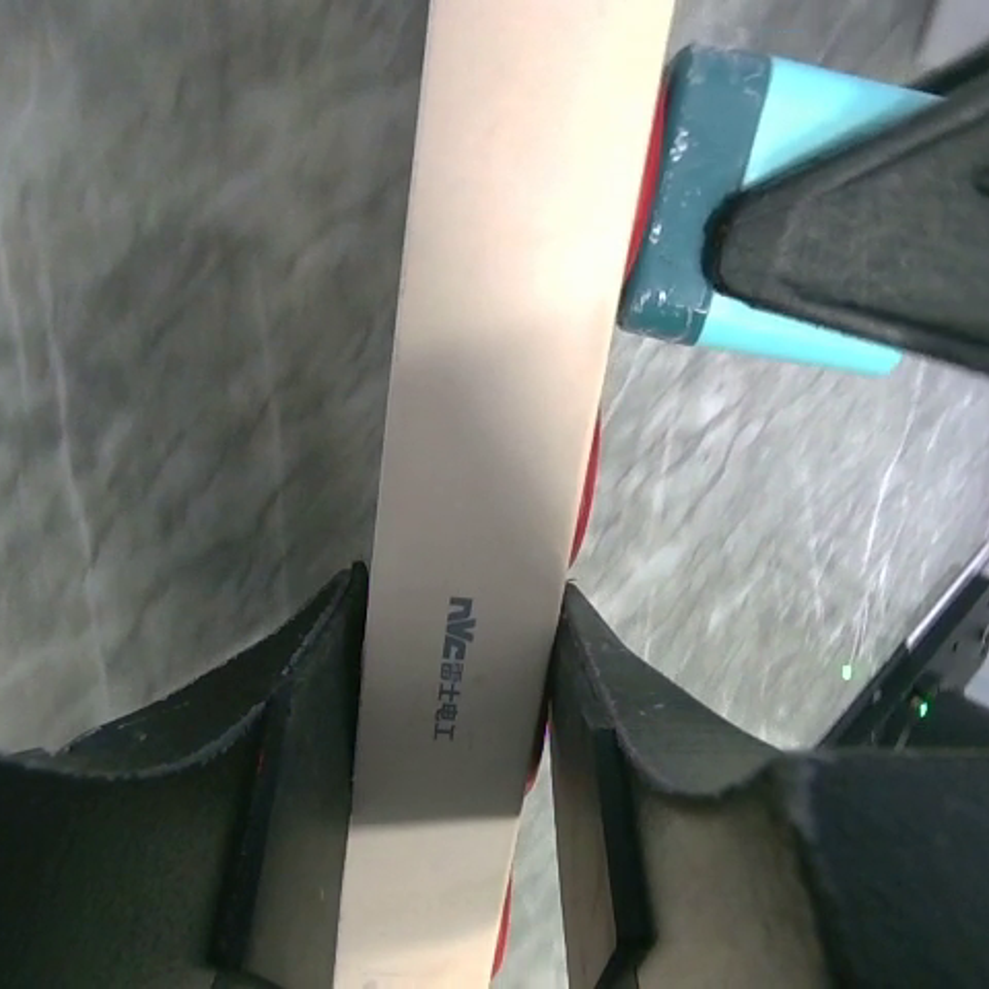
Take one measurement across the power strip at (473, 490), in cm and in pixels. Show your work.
Real size ≈ 2.7 cm
Edges: (382, 480), (578, 502)
Apparent size = sqrt((578 - 382)^2 + (502 - 480)^2) = 197 px
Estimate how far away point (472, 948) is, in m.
0.140
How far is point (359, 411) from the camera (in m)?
0.155
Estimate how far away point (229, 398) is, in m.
0.138
